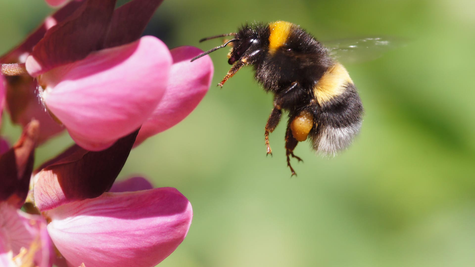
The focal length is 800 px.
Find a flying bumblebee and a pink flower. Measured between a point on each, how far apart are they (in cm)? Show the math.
Flying bumblebee: pixel (298, 85), depth: about 7.9 cm
Pink flower: pixel (108, 211), depth: about 6.9 cm
Gap in the image plane: about 2.1 cm
Depth gap = 7.9 - 6.9 = 1.0 cm
Distance = sqrt(gap in the image plane^2 + depth gap^2) = sqrt(2.1^2 + 1.0^2) = 2.3 cm
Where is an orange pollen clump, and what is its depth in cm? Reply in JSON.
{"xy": [302, 125], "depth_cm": 7.9}
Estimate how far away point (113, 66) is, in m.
0.064
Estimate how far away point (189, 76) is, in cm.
6.8
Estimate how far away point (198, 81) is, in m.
0.068
